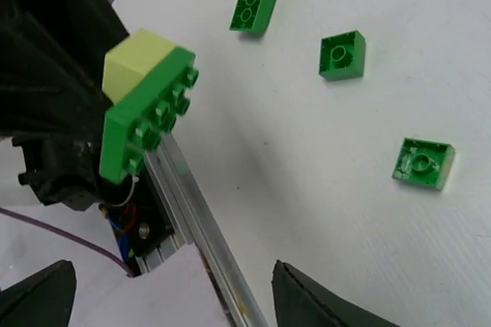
The long green lego at [145, 115] vs. the small green lego at [424, 162]: which is farther from the gripper fingertips?
A. the long green lego
B. the small green lego
-> B. the small green lego
which way sideways does the dark green lego at [256, 2] need to go in the picture to line up with the gripper?
A. left
B. right
-> A. left
To reach where the dark green lego at [256, 2] sits, must the long green lego at [145, 115] move closer to the camera or farther from the camera?
A. farther
B. closer
-> A. farther
In the picture, does the path from the dark green lego at [256, 2] to the small green lego at [424, 162] go down or up?
A. down
B. up
-> A. down
